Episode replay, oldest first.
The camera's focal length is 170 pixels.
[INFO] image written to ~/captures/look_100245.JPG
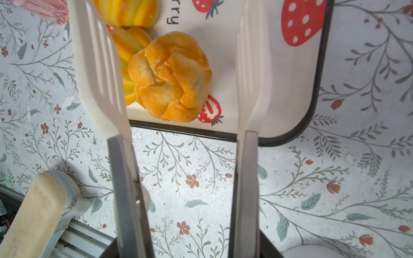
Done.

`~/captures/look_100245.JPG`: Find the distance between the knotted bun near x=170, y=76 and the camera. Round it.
7 in

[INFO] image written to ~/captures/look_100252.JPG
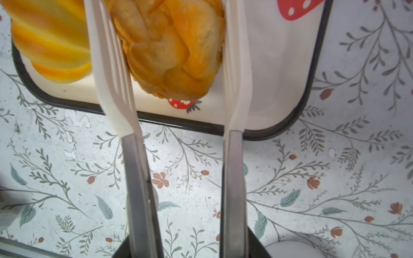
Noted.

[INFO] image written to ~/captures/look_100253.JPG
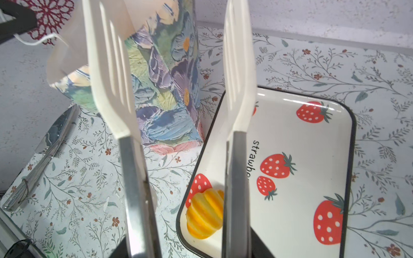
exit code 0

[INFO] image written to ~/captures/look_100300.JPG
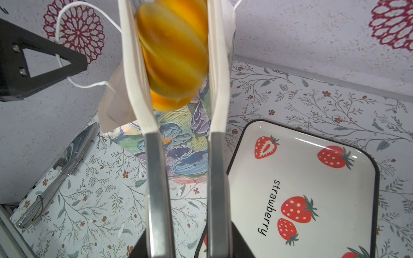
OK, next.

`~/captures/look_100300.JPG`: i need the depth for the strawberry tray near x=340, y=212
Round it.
14 in

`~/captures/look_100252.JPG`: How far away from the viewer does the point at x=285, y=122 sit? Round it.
6 in

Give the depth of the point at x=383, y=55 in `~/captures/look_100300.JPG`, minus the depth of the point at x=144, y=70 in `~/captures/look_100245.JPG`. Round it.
11 in

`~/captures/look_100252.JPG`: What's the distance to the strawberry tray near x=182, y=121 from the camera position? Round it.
6 in

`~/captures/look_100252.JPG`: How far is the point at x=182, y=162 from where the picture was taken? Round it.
7 in

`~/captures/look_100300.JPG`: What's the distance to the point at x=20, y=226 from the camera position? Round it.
14 in

